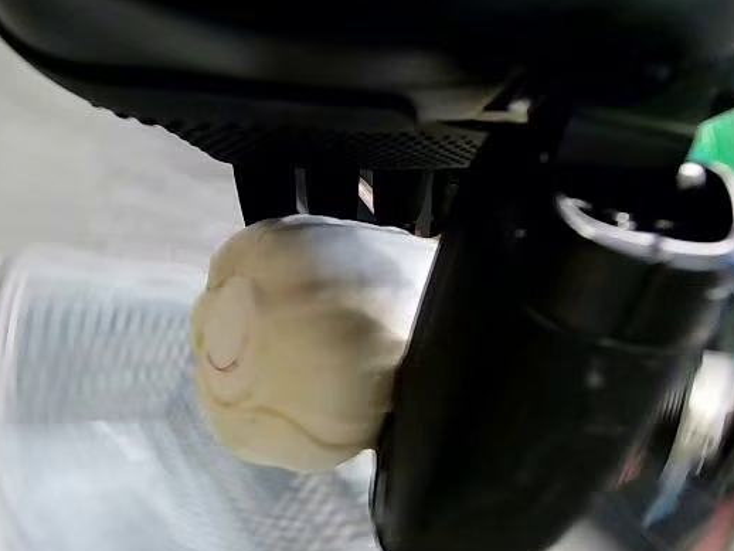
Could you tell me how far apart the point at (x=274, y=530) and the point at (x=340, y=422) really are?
About 42.5 centimeters
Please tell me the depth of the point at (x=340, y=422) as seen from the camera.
About 9.0 centimeters
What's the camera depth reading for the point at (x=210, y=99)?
About 6.2 centimeters
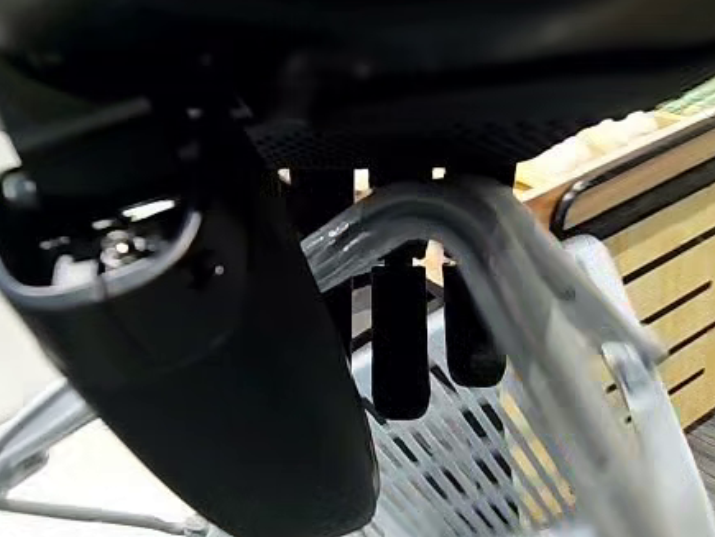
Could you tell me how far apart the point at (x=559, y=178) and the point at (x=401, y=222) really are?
About 57.5 centimeters
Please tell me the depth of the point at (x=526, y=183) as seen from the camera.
About 61.6 centimeters
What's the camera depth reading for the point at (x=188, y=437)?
About 6.5 centimeters
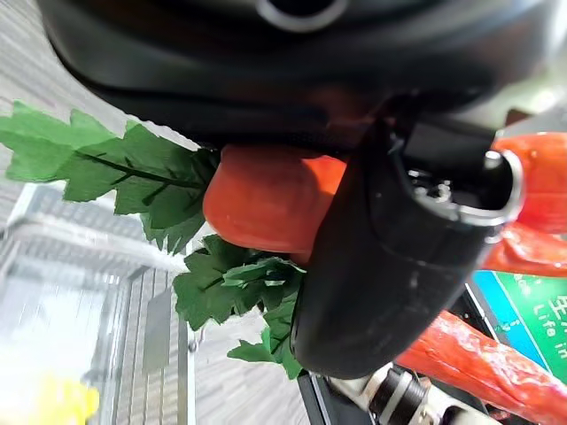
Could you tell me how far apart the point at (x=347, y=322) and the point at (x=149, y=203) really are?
About 8.9 centimeters
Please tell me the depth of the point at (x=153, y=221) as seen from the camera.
About 11.1 centimeters
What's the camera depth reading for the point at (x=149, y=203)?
About 10.8 centimeters
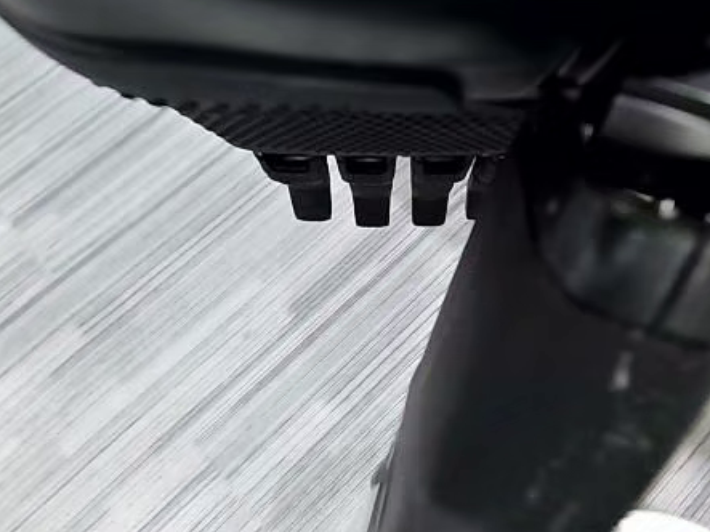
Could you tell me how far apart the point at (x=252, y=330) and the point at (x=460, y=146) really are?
About 63.3 centimeters
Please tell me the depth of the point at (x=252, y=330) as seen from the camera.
About 68.6 centimeters
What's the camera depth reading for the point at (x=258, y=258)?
About 72.8 centimeters
